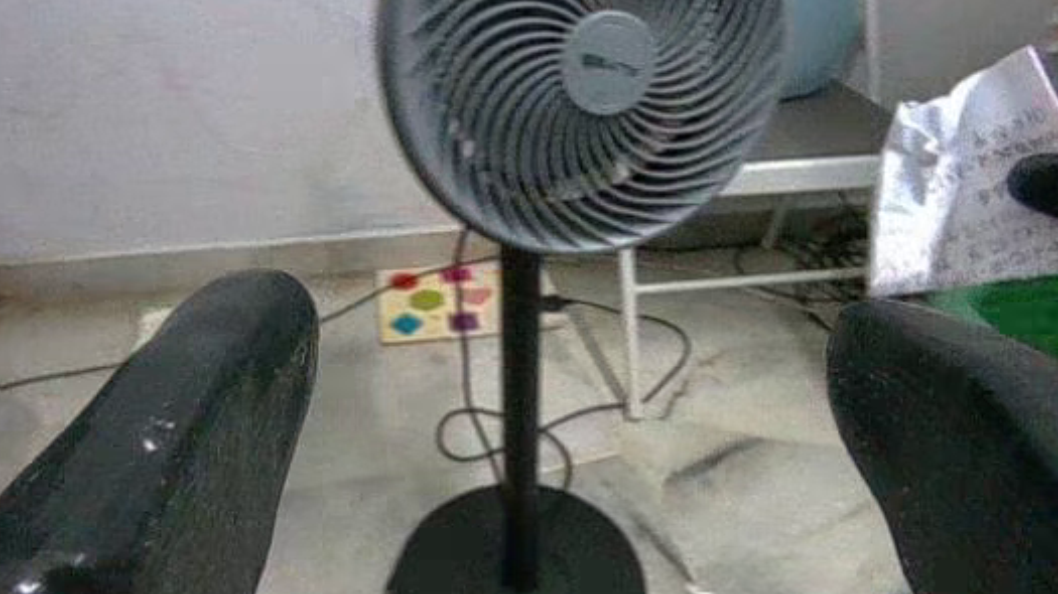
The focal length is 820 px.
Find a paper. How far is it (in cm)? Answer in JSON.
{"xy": [952, 228], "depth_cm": 31.4}
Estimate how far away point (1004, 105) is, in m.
0.30
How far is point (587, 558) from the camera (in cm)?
96.3
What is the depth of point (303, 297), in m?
0.10
